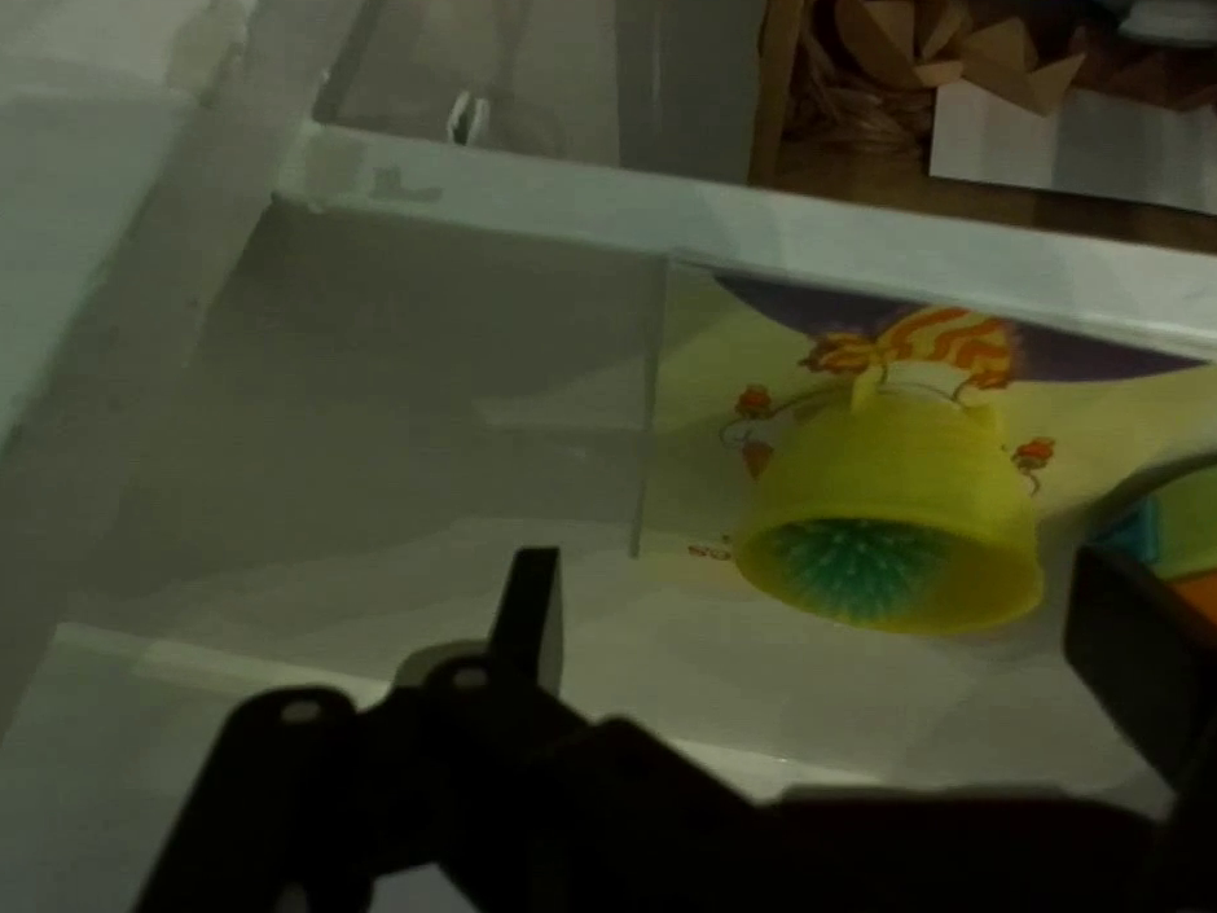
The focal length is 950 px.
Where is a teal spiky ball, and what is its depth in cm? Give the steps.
Position in the image: (859, 565)
Edges: (778, 572), (941, 572)
Span in the image = 941 - 778 = 163 px
Physical span ≈ 3.2 cm
Depth = focal length × physical span / span in the image = 950 × 3.2 / 163 = 18.7 cm
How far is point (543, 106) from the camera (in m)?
0.519
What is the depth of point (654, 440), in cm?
22.1
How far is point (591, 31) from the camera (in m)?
0.473
